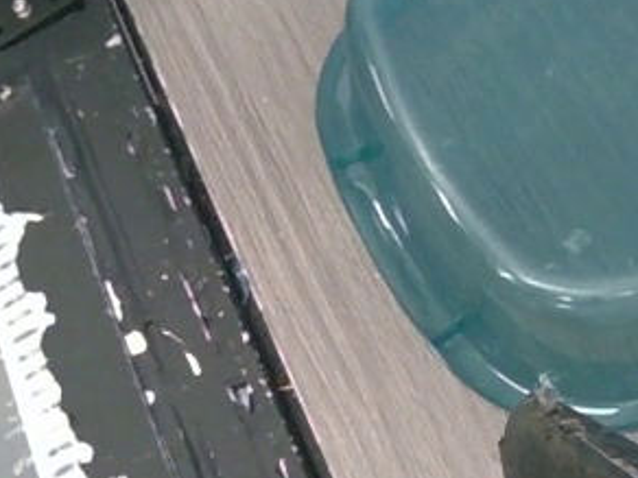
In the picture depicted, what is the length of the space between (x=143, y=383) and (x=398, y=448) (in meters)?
0.131

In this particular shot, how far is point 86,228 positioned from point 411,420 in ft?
0.662

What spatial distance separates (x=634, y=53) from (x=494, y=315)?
111 millimetres

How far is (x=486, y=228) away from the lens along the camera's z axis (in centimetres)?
35.4

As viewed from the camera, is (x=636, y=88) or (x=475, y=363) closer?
(x=636, y=88)

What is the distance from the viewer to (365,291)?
0.447 meters

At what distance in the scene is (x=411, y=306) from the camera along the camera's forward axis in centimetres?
43.4

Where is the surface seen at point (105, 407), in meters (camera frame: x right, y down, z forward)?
(-0.106, 0.084, 0.459)

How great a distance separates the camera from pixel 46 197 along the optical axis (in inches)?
20.04

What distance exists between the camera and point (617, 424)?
39.3 centimetres

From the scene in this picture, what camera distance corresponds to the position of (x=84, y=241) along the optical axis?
49.4 centimetres

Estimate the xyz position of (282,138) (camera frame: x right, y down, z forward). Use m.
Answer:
(-0.019, -0.050, 0.485)

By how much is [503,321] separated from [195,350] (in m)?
0.154

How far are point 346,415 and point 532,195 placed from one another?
0.455 feet

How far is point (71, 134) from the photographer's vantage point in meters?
0.521

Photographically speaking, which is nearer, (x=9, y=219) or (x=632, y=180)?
(x=632, y=180)

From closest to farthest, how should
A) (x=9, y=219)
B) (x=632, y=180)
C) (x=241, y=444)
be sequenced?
(x=632, y=180), (x=241, y=444), (x=9, y=219)

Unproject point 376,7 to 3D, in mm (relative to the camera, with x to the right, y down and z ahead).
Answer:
(23, -94, 395)

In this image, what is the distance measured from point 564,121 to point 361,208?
0.403 ft

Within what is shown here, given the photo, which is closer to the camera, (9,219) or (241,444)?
(241,444)

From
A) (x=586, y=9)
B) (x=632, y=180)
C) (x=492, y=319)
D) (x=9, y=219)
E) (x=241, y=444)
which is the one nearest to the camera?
(x=632, y=180)

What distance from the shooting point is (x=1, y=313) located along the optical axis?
494mm

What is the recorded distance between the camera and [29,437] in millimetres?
465
